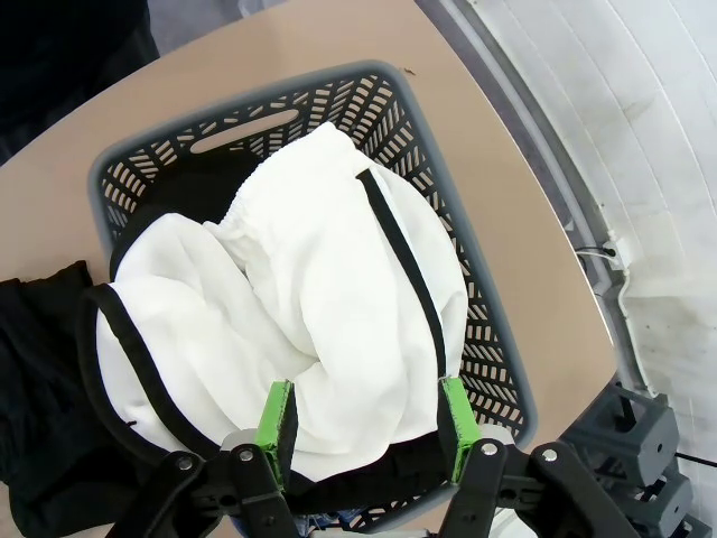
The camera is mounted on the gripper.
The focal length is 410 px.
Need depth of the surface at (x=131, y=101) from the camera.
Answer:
approx. 33 cm
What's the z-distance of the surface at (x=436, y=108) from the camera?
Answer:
approx. 41 cm
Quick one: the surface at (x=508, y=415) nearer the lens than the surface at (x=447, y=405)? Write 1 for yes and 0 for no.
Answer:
0
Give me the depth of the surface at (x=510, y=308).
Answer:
approx. 41 cm
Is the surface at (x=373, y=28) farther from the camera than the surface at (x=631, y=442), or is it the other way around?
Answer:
the surface at (x=631, y=442)
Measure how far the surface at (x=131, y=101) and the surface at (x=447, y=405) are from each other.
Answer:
approx. 38 cm
